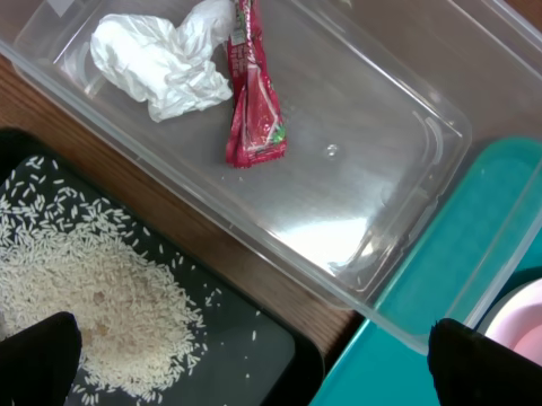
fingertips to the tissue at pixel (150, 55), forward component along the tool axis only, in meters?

approximately 0.165m

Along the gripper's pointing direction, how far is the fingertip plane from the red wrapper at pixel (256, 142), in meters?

approximately 0.179m

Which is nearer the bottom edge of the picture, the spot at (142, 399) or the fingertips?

the spot at (142, 399)

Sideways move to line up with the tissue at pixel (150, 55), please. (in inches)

2.5in left

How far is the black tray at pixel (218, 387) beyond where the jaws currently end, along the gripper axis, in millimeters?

approximately 113mm

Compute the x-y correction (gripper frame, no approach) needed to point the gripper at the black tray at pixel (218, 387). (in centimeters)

2.8cm left and 16.9cm down

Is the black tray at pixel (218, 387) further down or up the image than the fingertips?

down

